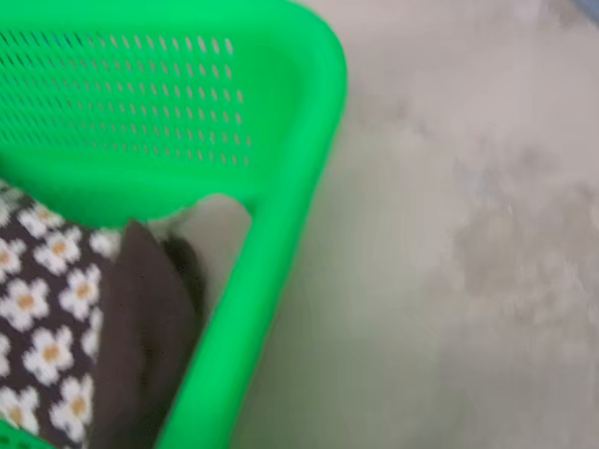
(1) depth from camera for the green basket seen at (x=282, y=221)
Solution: 6.1 inches.
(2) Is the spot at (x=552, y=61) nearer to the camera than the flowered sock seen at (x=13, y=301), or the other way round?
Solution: The flowered sock seen at (x=13, y=301).
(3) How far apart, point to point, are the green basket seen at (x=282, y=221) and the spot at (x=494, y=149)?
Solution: 7.1 inches.
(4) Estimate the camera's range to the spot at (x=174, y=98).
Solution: 11.0 inches.
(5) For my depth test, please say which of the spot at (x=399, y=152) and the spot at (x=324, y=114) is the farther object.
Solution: The spot at (x=399, y=152).
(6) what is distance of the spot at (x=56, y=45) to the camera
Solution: 11.1 inches.
